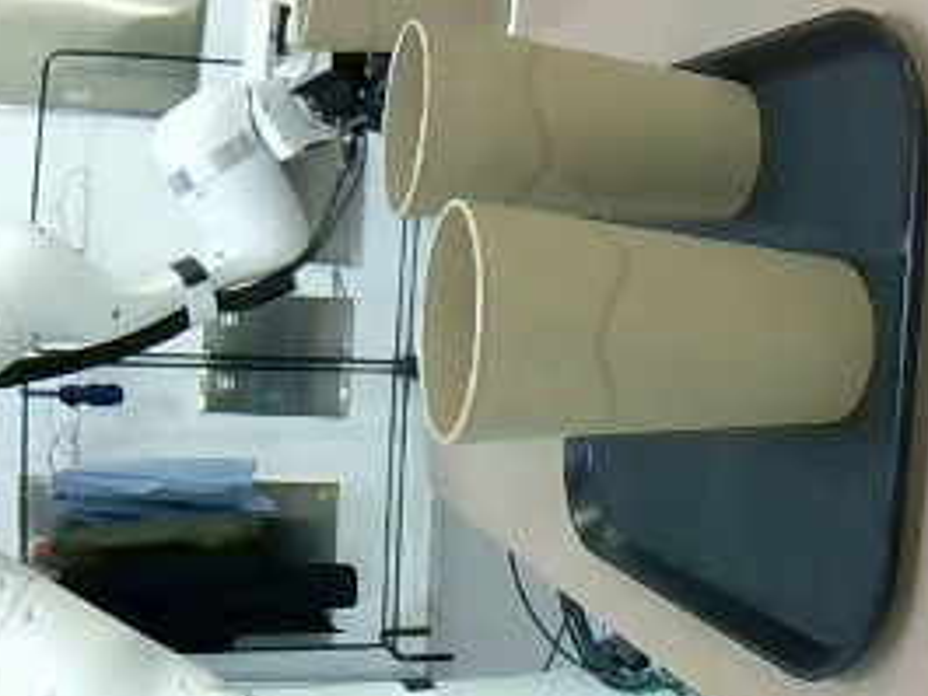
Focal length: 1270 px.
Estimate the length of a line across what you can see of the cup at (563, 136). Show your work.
Physical size ≈ 16.6 cm
Endpoints: (387, 111), (758, 164)
Size in pixels = √((758 − 387)² + (164 − 111)²) = 375 px
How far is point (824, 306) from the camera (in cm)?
47.0
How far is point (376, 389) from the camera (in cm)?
418.1
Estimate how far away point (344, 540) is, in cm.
418.0
